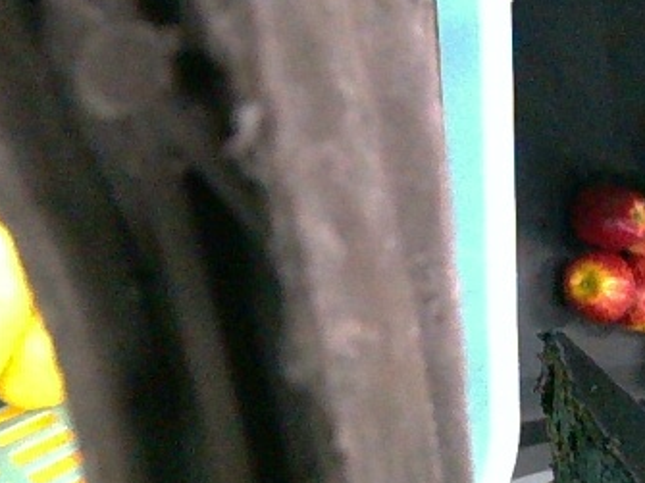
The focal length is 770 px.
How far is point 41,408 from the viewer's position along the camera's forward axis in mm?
299

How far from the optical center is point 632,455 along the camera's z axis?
76mm

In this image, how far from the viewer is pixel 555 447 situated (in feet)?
0.298

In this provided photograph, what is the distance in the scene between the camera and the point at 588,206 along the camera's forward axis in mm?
815

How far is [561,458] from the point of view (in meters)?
0.090
